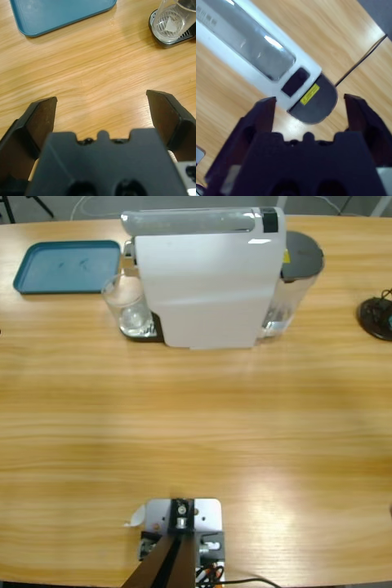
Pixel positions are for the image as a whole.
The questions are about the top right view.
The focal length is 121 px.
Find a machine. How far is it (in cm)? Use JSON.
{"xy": [247, 53], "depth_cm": 16.6}
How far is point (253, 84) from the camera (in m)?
0.19
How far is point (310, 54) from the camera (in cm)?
39.4
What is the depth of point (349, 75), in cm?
42.3
